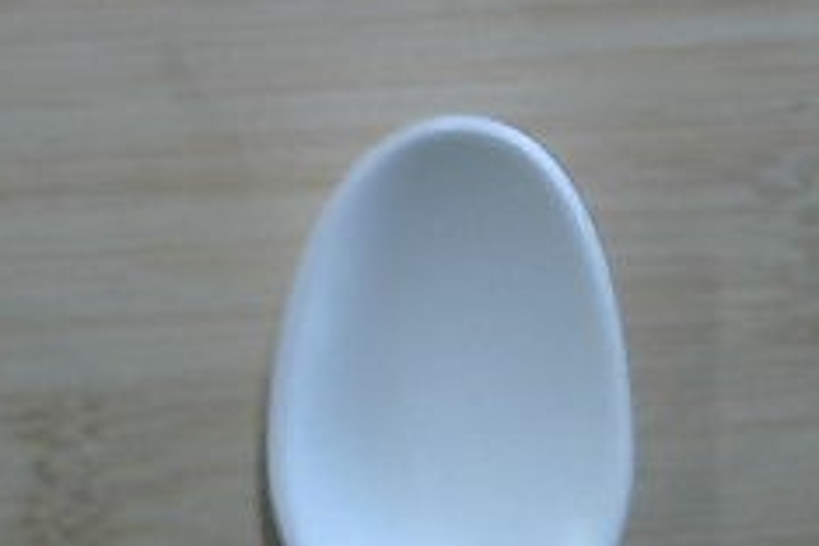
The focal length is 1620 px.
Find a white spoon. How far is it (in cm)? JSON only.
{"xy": [449, 442], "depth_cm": 14.8}
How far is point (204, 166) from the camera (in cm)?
15.3
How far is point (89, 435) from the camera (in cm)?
15.4
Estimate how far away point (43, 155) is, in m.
0.153
